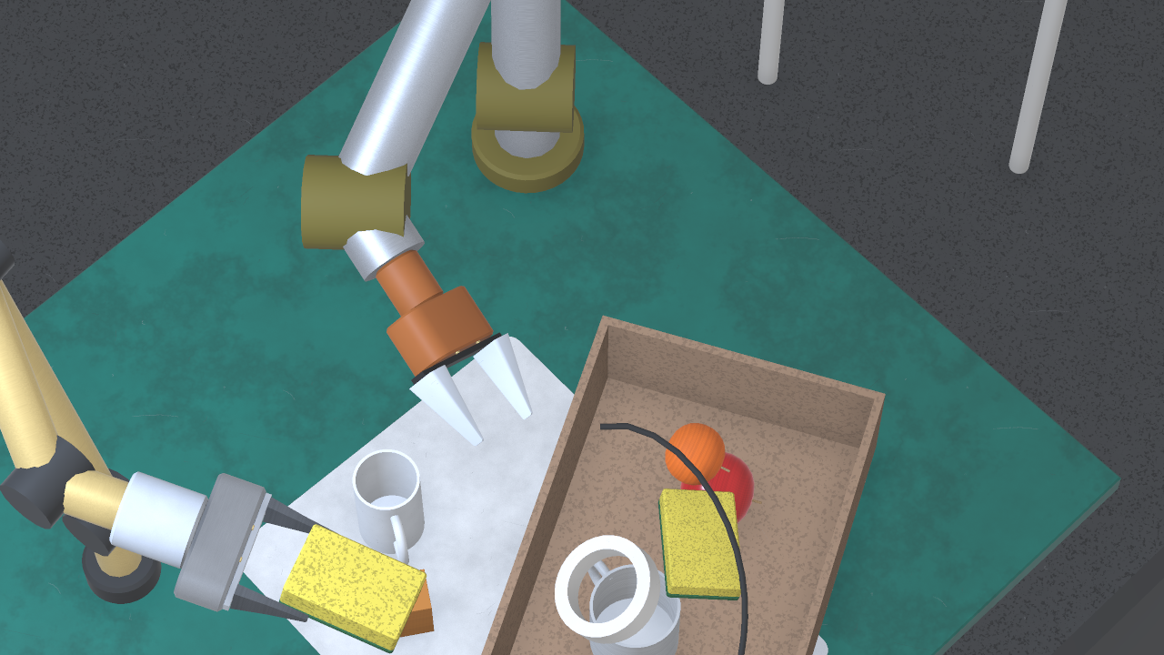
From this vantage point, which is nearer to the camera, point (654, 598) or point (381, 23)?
point (654, 598)

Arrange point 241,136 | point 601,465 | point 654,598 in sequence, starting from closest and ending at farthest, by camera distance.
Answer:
point 654,598 → point 601,465 → point 241,136

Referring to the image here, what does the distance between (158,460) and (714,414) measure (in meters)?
0.583

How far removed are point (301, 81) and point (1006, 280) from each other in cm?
103.9

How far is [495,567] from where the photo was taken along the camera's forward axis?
3.305 meters

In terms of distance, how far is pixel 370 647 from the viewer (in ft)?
10.704

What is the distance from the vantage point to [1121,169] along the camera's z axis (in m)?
4.537

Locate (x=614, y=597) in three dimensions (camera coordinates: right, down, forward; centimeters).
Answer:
(3.3, 27.3, 326.6)

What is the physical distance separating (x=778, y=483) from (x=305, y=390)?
508 millimetres

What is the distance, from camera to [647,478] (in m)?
3.349

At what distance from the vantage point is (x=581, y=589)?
3289 millimetres

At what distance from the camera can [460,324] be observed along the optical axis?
10.470 feet

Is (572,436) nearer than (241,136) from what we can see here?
Yes

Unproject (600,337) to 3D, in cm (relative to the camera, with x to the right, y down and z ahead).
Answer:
(1.9, 1.0, 329.6)

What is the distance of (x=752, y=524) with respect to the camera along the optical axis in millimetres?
3324

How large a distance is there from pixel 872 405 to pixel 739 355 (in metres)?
0.144

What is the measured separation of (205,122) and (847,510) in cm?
165.6

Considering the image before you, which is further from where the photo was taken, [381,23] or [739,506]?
[381,23]

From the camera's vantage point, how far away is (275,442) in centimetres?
337.3

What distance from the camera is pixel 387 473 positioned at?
3293 millimetres

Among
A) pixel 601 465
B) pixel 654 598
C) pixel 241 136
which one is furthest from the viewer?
pixel 241 136

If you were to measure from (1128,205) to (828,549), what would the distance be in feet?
4.848

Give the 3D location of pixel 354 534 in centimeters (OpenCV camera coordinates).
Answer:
(-23.5, 21.3, 332.2)
